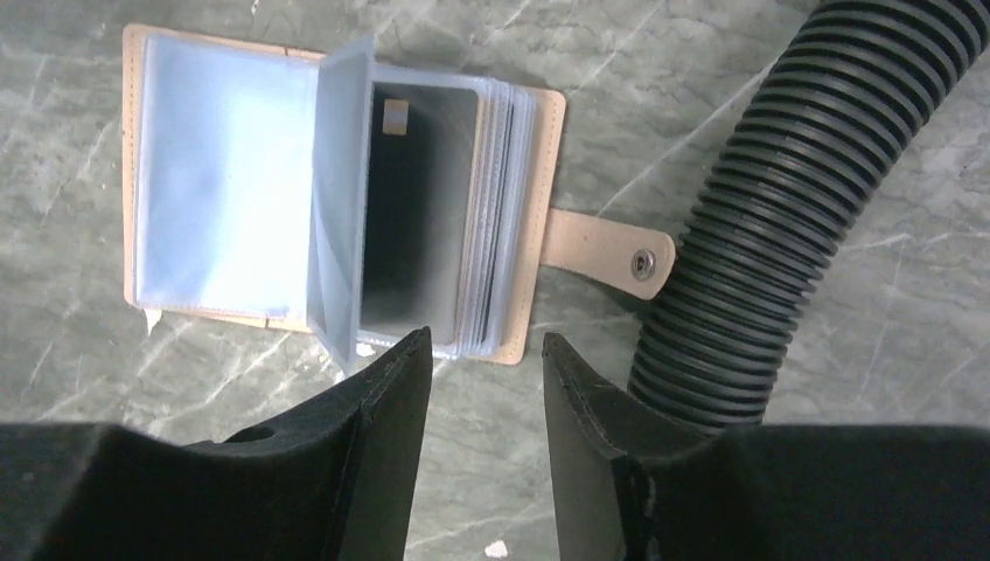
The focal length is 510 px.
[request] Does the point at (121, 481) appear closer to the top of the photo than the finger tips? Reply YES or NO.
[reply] NO.
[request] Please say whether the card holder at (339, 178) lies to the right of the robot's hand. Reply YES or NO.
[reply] NO
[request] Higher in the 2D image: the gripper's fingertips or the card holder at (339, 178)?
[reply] The card holder at (339, 178).
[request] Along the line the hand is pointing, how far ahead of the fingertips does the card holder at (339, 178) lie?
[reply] Approx. 3.7 centimeters.
